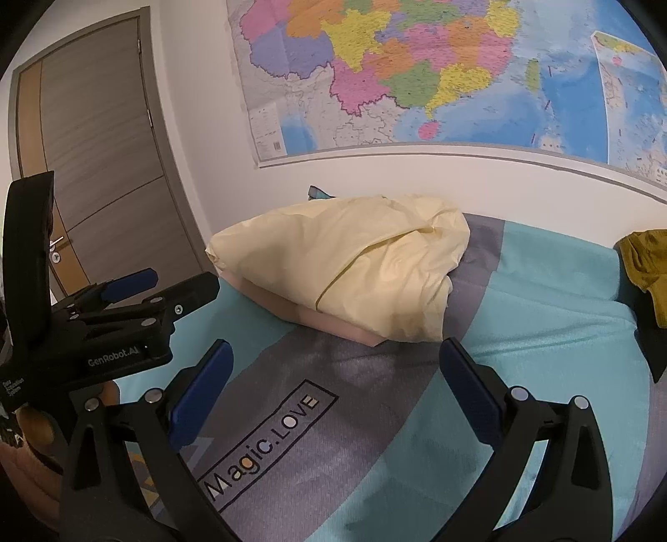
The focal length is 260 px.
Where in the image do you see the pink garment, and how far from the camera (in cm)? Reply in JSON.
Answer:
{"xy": [334, 323], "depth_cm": 25.2}

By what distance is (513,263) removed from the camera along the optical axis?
304 millimetres

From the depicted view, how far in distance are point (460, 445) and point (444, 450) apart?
0.013 metres

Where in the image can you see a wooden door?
(92, 175)

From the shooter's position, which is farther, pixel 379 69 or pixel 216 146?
pixel 216 146

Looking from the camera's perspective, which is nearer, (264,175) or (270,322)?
(270,322)

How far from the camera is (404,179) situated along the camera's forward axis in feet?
1.335

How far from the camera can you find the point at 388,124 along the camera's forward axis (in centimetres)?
36.7

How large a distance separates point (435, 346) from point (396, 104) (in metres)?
0.353

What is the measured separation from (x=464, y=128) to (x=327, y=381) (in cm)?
36.2

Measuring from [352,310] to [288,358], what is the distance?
91mm

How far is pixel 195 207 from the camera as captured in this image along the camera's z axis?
1243 mm

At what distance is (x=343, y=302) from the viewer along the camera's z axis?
226mm

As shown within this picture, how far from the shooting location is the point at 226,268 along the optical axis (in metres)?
0.446

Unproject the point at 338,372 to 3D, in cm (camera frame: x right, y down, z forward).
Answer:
(0.2, 9.5, 22.7)

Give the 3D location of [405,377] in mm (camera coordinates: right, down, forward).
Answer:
(61, 95, 208)

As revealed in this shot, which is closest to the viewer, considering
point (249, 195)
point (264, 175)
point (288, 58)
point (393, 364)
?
point (393, 364)

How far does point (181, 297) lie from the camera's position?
0.122 meters

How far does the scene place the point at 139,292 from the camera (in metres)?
0.179
